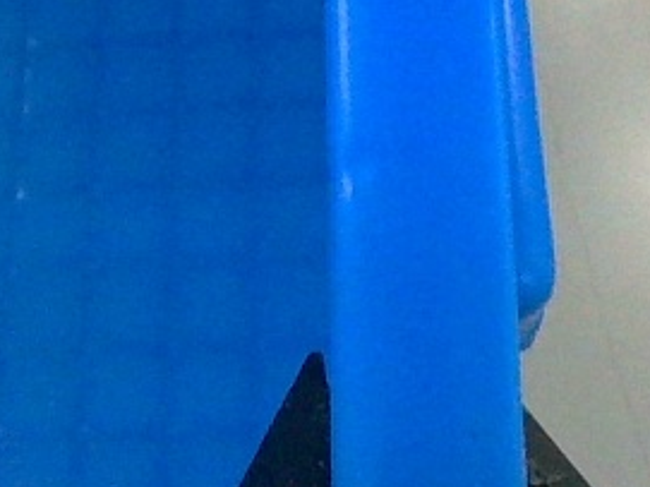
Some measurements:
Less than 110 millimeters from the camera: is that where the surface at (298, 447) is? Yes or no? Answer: yes
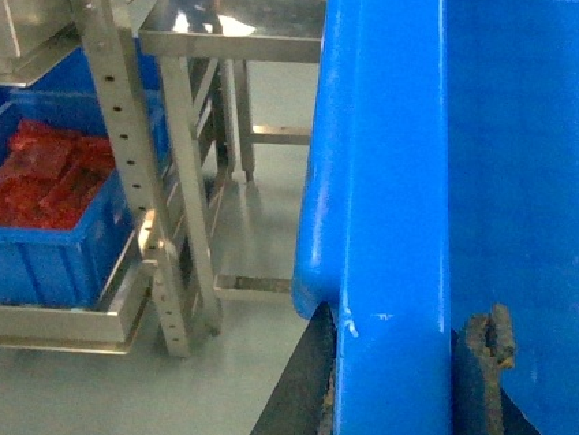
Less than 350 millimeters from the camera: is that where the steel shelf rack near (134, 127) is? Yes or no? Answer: no
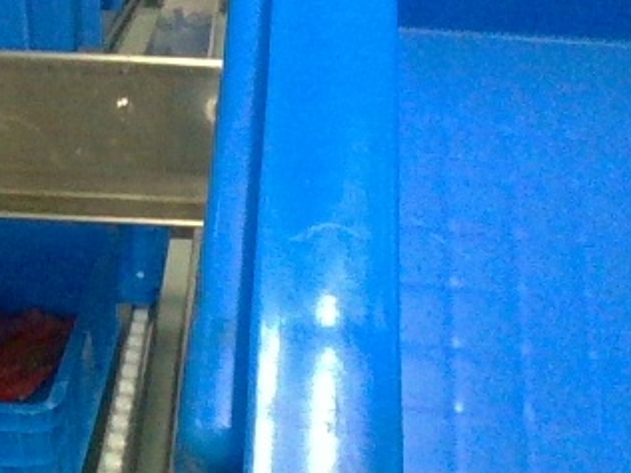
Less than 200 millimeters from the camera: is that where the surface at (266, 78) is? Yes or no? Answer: yes
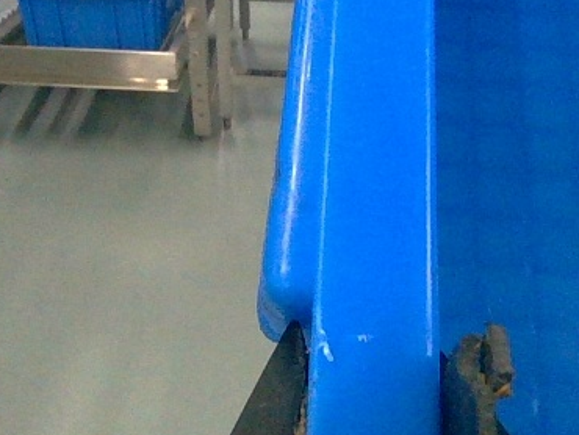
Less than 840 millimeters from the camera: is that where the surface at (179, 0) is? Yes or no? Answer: no
